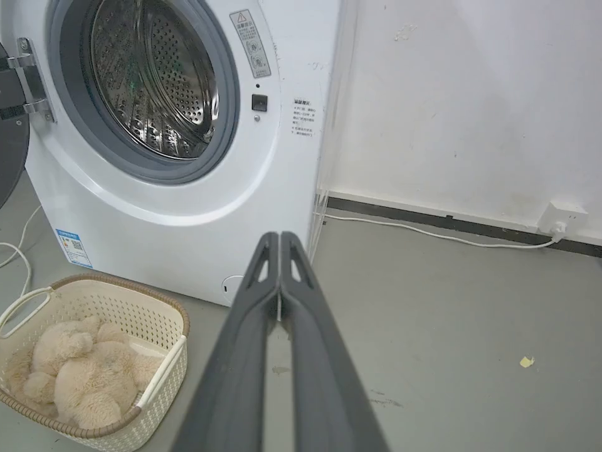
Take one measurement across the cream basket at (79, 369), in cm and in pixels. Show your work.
Physical span ≈ 25.3 cm
Endpoints: (51, 428), (122, 280)
Span in the image = √((122 - 51)² + (428 - 280)²) = 164 px
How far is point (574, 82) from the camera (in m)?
0.702
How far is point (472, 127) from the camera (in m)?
0.821
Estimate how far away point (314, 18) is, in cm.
34.4
